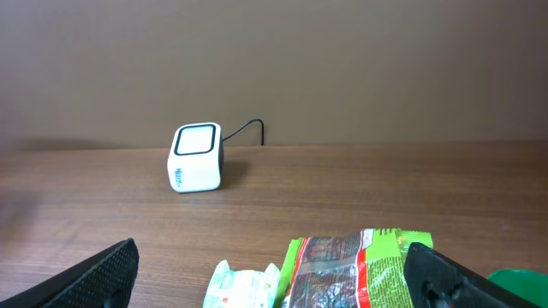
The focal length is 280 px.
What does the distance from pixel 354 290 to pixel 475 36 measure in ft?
1.662

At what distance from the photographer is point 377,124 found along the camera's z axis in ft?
1.938

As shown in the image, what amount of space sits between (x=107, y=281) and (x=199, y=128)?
1.551 ft

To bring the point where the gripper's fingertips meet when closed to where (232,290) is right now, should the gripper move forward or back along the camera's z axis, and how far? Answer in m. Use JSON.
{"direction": "forward", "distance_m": 0.171}

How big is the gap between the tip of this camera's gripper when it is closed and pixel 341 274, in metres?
0.191

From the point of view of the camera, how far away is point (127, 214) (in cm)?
44.9

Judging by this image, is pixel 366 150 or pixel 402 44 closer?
pixel 402 44

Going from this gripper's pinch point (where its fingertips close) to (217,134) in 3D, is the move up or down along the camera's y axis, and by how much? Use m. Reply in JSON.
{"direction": "up", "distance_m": 0.069}

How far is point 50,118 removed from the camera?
2.315 feet

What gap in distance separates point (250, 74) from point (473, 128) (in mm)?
473

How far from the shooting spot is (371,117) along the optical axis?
0.587m

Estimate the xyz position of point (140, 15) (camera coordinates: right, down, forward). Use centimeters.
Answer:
(-26.2, -27.7, 55.4)

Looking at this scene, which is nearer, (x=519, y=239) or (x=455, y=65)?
(x=519, y=239)

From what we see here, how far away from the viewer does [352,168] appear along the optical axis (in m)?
0.516

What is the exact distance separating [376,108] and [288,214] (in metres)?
0.312

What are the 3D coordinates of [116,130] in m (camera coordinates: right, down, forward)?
(-0.390, -0.057, 0.695)

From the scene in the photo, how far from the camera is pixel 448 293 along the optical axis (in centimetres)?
7.2

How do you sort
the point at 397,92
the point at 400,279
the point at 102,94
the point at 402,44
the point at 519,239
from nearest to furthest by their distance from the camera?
the point at 400,279
the point at 519,239
the point at 402,44
the point at 397,92
the point at 102,94

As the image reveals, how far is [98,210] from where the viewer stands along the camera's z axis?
46.5 centimetres

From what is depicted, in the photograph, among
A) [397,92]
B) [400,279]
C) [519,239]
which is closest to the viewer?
[400,279]

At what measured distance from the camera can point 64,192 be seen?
0.534 metres

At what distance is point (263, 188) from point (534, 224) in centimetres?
37.4

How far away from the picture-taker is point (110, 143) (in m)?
0.716

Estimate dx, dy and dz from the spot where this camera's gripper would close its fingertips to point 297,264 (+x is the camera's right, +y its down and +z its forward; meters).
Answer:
(0.028, 0.085, 0.203)

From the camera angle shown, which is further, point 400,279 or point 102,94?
point 102,94

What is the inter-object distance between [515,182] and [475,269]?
0.226m

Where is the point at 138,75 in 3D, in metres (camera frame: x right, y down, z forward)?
(-0.297, -0.173, 0.617)
